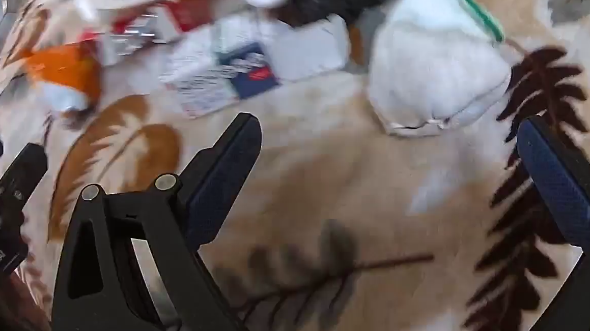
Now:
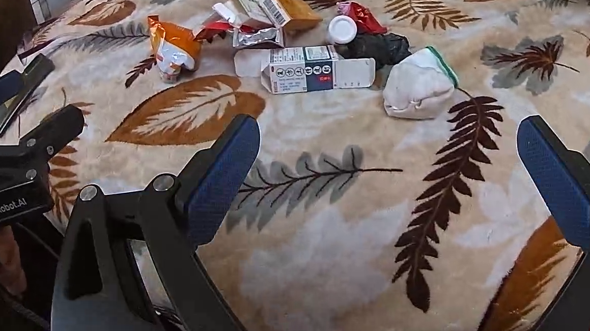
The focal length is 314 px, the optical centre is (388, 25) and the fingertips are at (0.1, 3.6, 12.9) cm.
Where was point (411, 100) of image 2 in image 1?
[428, 117]
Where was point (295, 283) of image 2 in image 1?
out of view
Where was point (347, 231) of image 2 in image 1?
out of view
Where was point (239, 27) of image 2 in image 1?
[109, 29]
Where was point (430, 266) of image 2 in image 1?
out of view
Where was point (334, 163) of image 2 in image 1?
[307, 264]
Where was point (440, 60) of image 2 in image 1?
out of view
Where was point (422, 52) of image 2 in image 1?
out of view
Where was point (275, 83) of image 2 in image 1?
[185, 104]
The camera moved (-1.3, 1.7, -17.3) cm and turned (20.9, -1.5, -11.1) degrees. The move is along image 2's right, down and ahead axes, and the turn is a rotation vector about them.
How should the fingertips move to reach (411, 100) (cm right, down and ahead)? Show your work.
Same point in image 1: (428, 117)
Lens distortion: small
Without the rotation = (428, 117) rotated by (-20.9, 1.5, 11.1) degrees = (411, 272)
Parallax in y = 272 - 100 = 172 px
Pixels from centre = 272 - 25 = 247 px
Depth = (focal length * move down - pixels from centre * move ahead) / parallax = (314 * 1.7 - 247 * (-17.3)) / 172 = (533.8 - (-4273.1)) / 172 = 4806.9 / 172 = 27.9 cm
Right of the camera = (x - centre x) * depth / focal length = (411 - 388) * 27.9 / 314 = 2.0 cm
Down from the camera = (y - centre y) * depth / focal length = (100 - 25) * 27.9 / 314 = 6.7 cm
From the fingertips = (right, down, depth) - fingertips = (2.0, 6.7, 27.9) - (0.1, 3.6, 12.9) = (1.9, 3.1, 15.0) cm
Between the fingers? no
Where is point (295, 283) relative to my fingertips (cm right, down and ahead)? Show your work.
Same point in image 1: out of view, so can't triangulate
Depth by eye ≈ 14.8 cm
Right of the camera ≈ -6.2 cm
Down from the camera ≈ 17.2 cm
From the fingertips = (right, down, depth) - fingertips = (-6.2, 17.2, 14.8) - (0.1, 3.6, 12.9) = (-6.3, 13.6, 1.9) cm
Between the fingers? no
